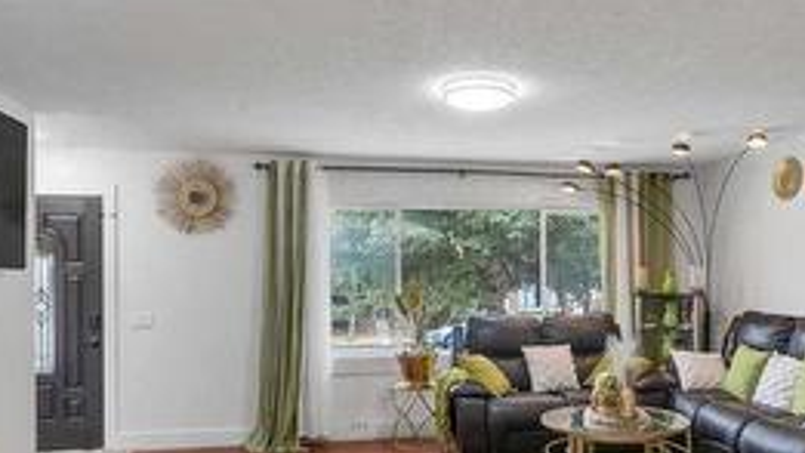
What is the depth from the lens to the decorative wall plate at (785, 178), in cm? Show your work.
Edge pixels: (787, 155), (787, 201)
Physical span across the line of sight ≈ 33.4 cm
Span in the image = 201 - 155 = 46 px
Focal length ≈ 710 px
Depth = focal length × physical span / span in the image = 710 × 33.4 / 46 = 515.5 cm
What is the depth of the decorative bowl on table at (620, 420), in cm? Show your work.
Edge pixels: (582, 418), (651, 420)
Physical span across the line of sight ≈ 38.6 cm
Span in the image = √((651 - 582)² + (420 - 418)²) = 69 px
Depth = focal length × physical span / span in the image = 710 × 38.6 / 69 = 397.2 cm
